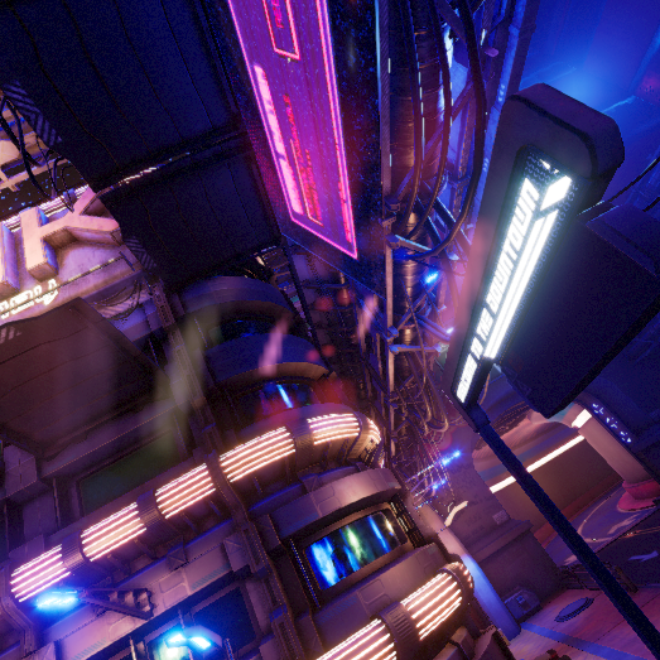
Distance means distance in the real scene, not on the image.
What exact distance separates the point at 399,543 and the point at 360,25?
11871 mm

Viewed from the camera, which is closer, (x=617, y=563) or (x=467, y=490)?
(x=617, y=563)

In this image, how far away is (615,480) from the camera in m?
65.0

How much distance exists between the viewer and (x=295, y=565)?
380 inches

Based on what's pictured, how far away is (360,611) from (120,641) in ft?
17.8

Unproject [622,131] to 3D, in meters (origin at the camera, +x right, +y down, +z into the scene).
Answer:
(24.03, -16.25, 33.38)

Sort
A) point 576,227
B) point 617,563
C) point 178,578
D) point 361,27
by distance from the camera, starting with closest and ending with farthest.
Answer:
point 576,227 → point 361,27 → point 178,578 → point 617,563

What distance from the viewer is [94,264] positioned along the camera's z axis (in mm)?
13861

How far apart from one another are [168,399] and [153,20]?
923cm

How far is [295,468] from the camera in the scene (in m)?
10.7

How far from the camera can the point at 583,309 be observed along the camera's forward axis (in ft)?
10.8

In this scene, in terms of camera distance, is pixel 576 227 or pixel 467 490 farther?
pixel 467 490

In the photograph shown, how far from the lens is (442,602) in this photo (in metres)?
8.89

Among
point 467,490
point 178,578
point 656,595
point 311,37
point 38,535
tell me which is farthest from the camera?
point 467,490

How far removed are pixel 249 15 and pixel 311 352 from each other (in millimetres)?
9685

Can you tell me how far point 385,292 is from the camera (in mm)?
10764

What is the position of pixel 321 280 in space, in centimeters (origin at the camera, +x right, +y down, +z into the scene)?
(-36, -198, 1633)

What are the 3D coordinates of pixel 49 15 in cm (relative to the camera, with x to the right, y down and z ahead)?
(-526, -590, 755)

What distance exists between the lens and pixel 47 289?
13520 mm

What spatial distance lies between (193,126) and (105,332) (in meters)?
5.57

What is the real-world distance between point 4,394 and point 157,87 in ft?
26.5

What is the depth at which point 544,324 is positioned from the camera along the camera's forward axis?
383cm

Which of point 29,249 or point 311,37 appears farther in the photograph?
point 29,249
